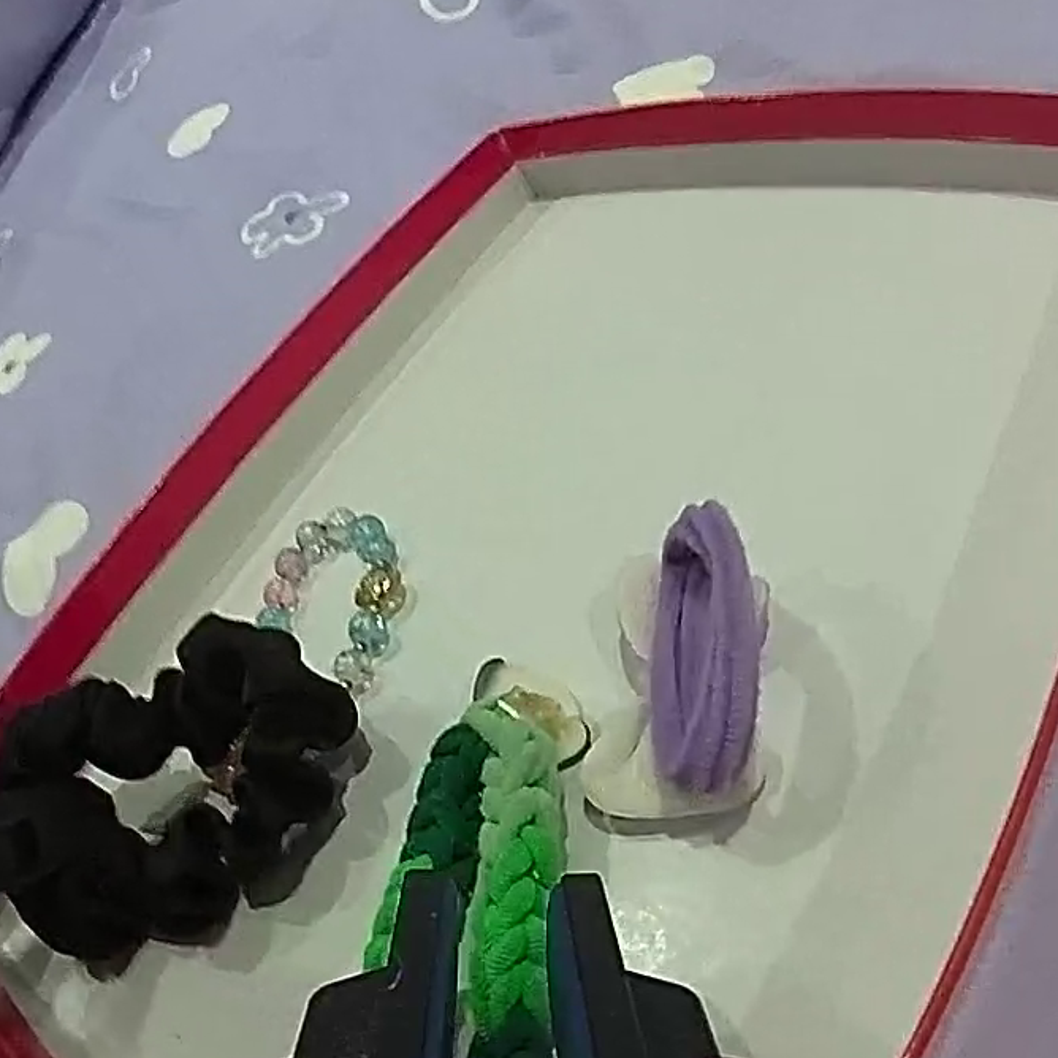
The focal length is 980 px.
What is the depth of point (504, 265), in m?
0.279
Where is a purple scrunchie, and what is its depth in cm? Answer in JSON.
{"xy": [710, 637], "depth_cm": 14.4}
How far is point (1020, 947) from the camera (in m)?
0.116
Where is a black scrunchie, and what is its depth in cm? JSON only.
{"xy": [262, 723], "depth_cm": 17.6}
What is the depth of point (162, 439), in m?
0.286
